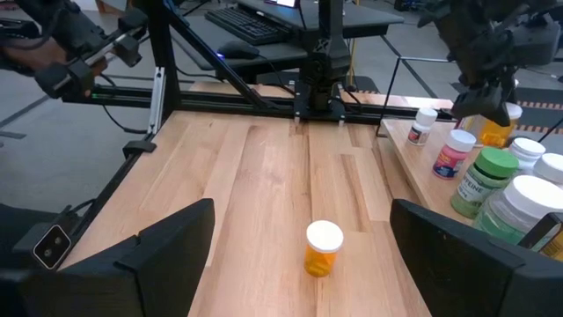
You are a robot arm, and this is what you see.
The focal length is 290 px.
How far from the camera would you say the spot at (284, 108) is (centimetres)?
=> Roughly 70 centimetres
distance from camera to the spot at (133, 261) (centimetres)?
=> Roughly 6 centimetres
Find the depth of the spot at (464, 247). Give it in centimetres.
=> Roughly 7 centimetres
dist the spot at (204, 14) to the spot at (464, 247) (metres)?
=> Roughly 1.34 metres
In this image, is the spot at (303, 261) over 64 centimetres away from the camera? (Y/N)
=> N
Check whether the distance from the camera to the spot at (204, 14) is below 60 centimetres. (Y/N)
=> N
